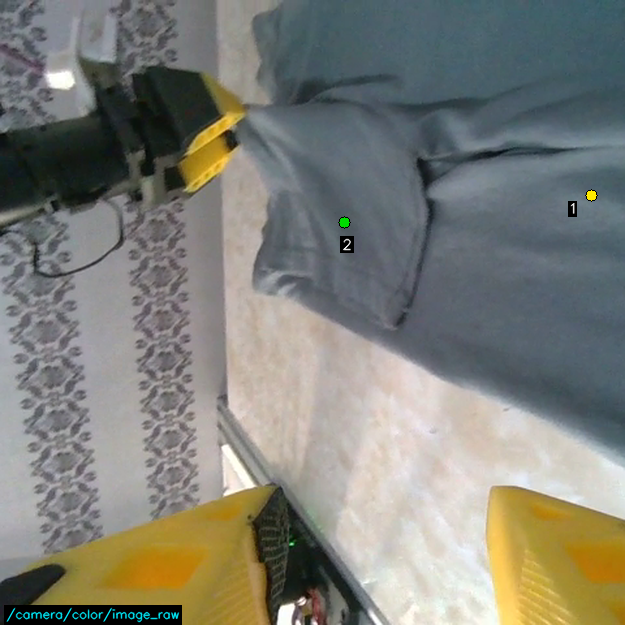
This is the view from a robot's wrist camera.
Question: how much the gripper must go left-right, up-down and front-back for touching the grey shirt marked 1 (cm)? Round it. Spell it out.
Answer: Right by eight centimetres, up by three centimetres and forward by thirteen centimetres.

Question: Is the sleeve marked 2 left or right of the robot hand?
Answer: Left.

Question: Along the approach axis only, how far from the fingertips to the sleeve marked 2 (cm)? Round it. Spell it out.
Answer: Twenty-nine centimetres.

